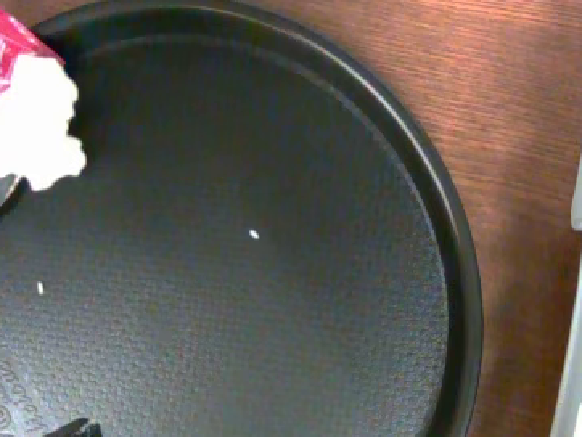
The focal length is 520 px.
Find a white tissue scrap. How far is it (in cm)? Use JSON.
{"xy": [28, 148], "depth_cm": 28.4}
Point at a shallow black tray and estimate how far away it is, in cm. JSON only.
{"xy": [250, 325], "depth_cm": 29.6}
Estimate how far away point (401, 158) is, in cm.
28.3
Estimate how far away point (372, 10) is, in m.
0.296
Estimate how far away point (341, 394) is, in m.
0.287
